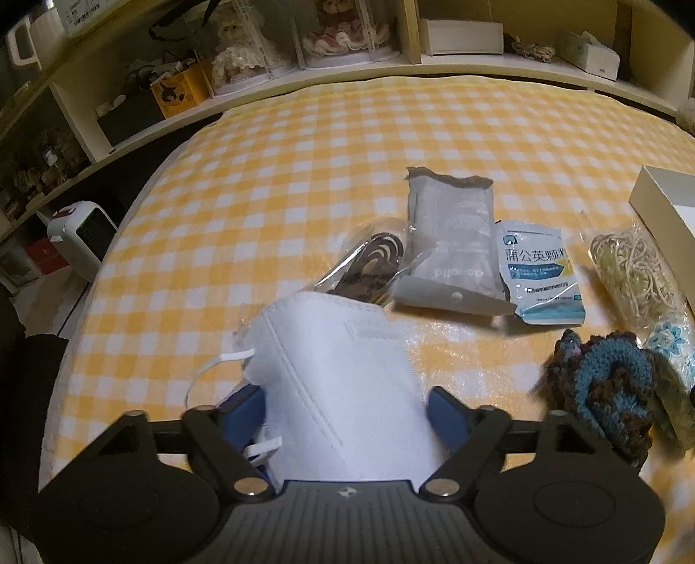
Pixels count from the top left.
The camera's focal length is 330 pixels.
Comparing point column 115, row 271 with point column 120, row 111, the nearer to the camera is point column 115, row 271.
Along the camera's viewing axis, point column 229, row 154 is 35.1 centimeters out.
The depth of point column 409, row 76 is 42.0 centimeters.
